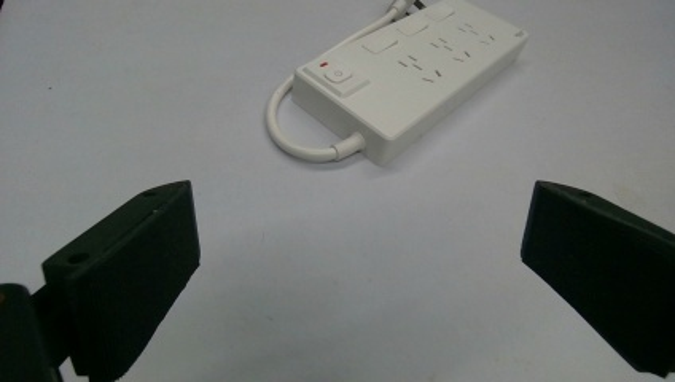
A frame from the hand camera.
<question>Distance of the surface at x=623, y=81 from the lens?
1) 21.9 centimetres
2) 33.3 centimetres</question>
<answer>2</answer>
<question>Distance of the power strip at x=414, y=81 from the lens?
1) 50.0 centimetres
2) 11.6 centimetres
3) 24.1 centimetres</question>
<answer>3</answer>
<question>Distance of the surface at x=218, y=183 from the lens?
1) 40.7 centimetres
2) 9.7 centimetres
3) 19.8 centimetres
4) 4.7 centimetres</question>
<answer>3</answer>
